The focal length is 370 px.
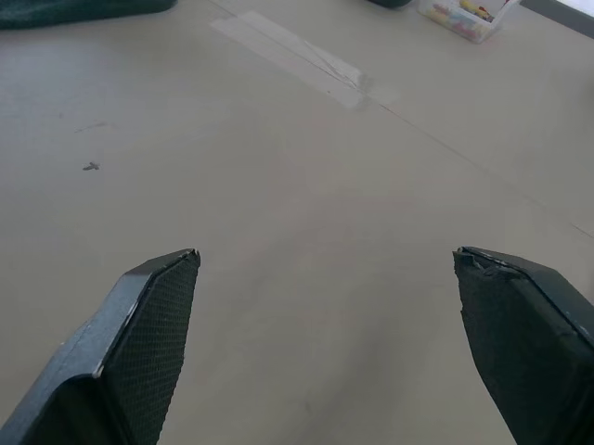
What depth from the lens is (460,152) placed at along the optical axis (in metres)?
0.30

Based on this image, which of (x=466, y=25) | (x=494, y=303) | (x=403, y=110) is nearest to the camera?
(x=494, y=303)

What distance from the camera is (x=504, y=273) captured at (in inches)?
2.99

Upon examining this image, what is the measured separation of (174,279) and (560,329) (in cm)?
7.5

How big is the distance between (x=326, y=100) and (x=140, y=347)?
277 mm

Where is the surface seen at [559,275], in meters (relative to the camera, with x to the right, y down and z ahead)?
(0.052, 0.010, 0.071)

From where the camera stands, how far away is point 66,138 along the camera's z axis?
226 mm

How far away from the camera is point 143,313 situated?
6.6cm

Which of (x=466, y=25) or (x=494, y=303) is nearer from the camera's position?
(x=494, y=303)

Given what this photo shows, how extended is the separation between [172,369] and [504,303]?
71mm

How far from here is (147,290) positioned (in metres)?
0.07

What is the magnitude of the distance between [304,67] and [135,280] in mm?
302

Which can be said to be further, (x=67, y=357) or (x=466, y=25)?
(x=466, y=25)

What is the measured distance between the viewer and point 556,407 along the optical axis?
0.06 meters

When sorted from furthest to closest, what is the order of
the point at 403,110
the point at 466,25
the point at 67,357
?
the point at 466,25
the point at 403,110
the point at 67,357

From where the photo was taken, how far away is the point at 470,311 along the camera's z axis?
0.292ft

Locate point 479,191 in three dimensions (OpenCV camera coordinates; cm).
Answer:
(14.1, -2.4, 27.5)

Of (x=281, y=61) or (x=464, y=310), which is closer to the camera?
(x=464, y=310)

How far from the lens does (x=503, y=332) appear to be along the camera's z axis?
2.92 inches

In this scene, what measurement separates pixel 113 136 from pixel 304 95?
0.15 meters

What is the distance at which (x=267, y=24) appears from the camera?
0.36 metres

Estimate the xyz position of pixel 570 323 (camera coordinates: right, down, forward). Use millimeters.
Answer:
(46, 17, 60)
